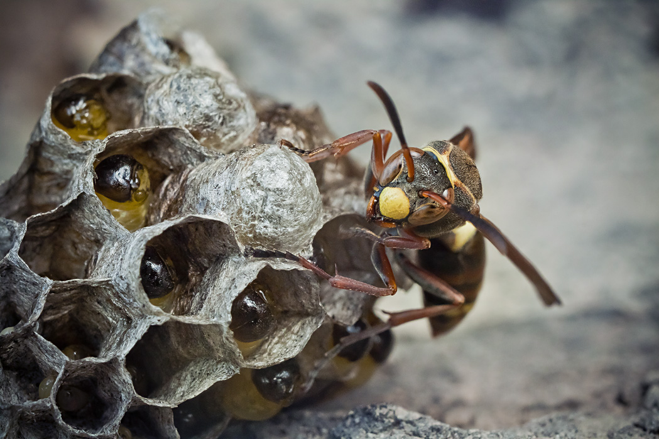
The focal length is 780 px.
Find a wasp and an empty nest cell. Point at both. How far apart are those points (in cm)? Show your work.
Wasp: pixel (420, 223), depth ~ 3.6 cm
Empty nest cell: pixel (66, 238), depth ~ 3.5 cm
Gap across the image ~ 1.6 cm
Depth gap = 3.6 - 3.5 = 0.1 cm
Distance = sqrt(gap across the image**2 + depth gap**2) = sqrt(1.6**2 + 0.1**2) = 1.6 cm
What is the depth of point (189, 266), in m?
0.034
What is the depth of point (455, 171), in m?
0.036
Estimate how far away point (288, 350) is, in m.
0.034
